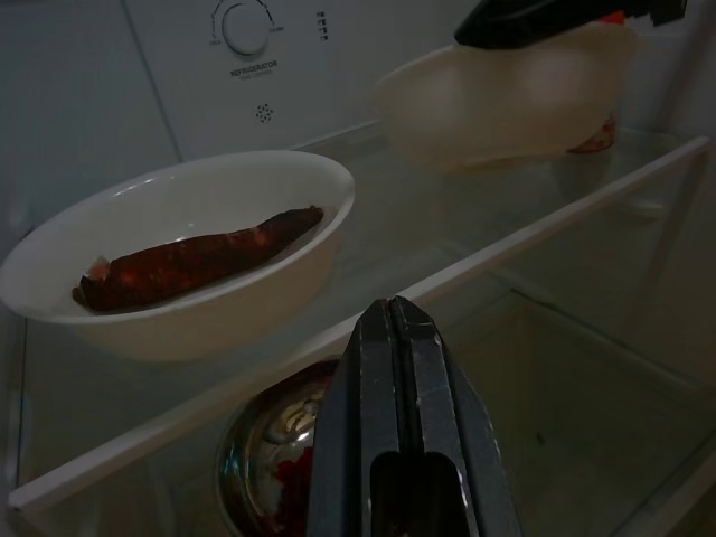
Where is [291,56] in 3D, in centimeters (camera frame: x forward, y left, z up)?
(42.1, 6.4, 20.0)

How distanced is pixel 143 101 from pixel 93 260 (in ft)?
0.642

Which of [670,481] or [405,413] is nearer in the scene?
[405,413]

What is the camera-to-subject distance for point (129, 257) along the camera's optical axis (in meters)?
0.226

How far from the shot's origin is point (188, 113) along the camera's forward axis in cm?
39.1

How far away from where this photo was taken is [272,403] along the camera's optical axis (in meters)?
0.391

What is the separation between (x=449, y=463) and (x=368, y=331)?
0.098 ft

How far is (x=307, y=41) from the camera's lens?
0.424 metres

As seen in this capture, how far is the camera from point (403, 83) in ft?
0.814

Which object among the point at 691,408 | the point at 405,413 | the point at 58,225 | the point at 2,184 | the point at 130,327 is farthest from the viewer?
the point at 691,408

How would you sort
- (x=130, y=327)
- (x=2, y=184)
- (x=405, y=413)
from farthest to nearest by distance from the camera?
(x=2, y=184) → (x=130, y=327) → (x=405, y=413)

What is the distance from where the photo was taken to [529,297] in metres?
0.545

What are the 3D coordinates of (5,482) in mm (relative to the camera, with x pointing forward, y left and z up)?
(162, 130, -78)

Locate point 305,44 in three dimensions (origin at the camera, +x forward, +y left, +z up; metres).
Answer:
(0.424, 0.050, 0.214)

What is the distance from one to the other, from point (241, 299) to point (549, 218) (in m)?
0.194

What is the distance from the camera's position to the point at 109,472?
175 millimetres

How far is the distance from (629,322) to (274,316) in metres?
0.405

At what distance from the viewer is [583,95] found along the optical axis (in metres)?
0.231

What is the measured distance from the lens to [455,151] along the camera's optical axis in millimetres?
260

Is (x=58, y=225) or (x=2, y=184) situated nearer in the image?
(x=58, y=225)

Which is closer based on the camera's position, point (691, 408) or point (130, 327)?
point (130, 327)

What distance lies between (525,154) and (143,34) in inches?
12.11

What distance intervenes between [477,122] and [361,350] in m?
0.196
